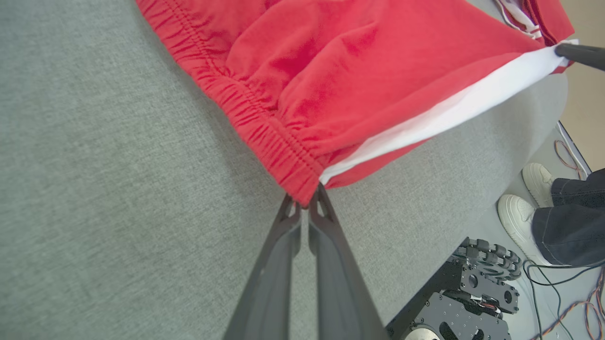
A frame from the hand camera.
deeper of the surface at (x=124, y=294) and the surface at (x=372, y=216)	The surface at (x=372, y=216).
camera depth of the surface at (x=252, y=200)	0.122 m.
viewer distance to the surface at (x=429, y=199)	0.174 m.
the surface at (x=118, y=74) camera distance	0.112 m.
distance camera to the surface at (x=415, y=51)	0.185 m.
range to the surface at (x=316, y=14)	0.152 m.
